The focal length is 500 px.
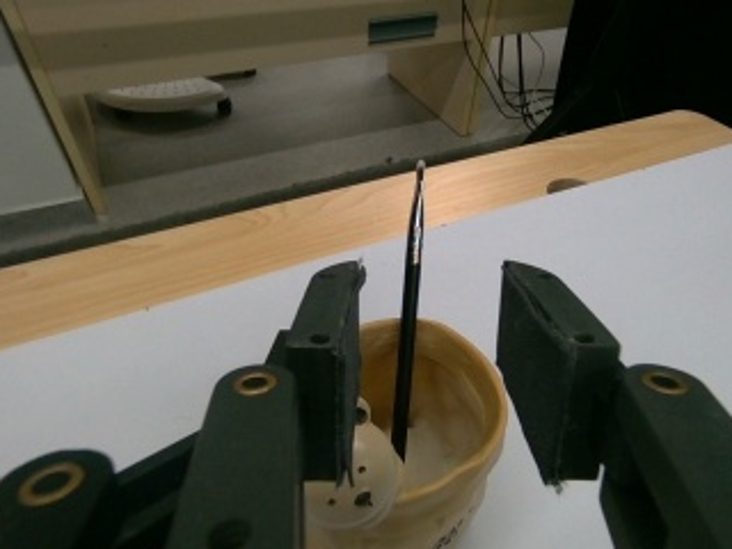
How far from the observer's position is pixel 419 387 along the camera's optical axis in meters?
0.201

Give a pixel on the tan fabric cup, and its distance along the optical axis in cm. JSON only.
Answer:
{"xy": [460, 422], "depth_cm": 19.2}

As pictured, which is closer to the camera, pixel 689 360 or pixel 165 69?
pixel 689 360

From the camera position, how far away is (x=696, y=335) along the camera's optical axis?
283mm

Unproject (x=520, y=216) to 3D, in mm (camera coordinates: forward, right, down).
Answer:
(362, 114, -43)

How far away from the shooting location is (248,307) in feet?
0.962

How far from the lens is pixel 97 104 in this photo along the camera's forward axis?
176.2cm

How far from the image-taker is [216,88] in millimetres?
1689

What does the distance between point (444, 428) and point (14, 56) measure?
4.012 ft

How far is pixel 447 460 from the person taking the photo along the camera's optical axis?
200mm

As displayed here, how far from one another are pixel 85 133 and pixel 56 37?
1.364 feet

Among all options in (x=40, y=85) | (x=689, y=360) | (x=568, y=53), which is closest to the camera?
(x=689, y=360)

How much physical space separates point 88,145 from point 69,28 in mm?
410

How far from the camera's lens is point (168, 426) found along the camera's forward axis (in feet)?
0.780

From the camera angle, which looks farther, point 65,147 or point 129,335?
point 65,147

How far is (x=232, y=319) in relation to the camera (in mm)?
286

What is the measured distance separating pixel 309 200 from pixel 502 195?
0.527 ft

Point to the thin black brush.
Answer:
(410,309)

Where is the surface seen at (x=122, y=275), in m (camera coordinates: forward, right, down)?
(0.337, -0.163, 0.001)
